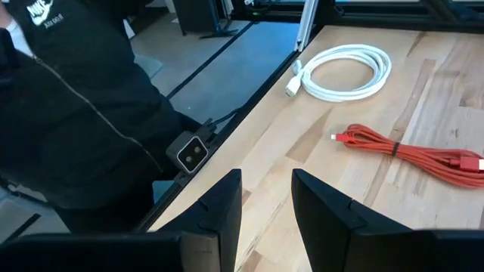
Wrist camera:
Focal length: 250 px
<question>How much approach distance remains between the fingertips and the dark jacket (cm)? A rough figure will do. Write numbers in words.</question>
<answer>Twenty-nine centimetres</answer>
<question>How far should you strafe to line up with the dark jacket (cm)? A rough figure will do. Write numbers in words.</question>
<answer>Left twenty-eight centimetres</answer>
